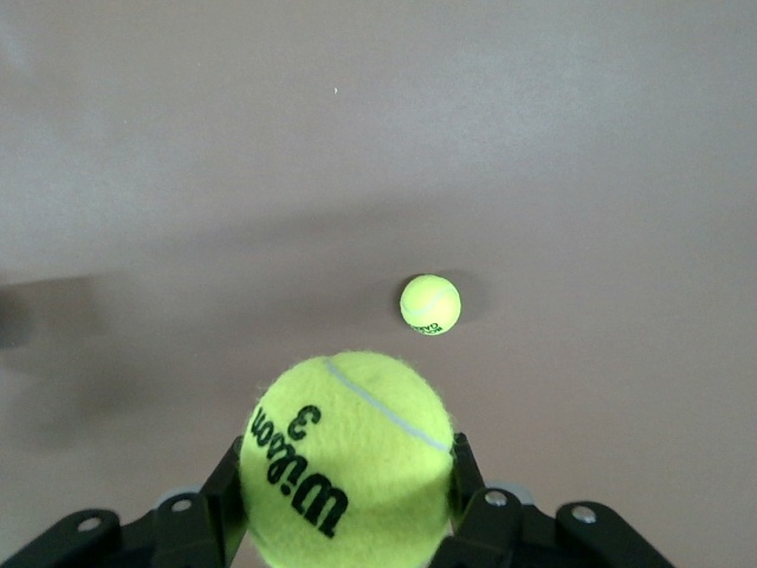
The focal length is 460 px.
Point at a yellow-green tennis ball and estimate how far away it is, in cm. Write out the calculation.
Location: (429, 302)
Edge pixels: (409, 283), (452, 326)
Size in the image = sqrt((452 - 409)^2 + (326 - 283)^2) = 61 px
Real size ≈ 6.7 cm
Depth = focal length * real size / size in the image = 460 * 6.7 / 61 = 50.5 cm
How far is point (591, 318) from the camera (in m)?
0.55
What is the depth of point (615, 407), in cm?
57.6
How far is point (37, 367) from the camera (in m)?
0.62
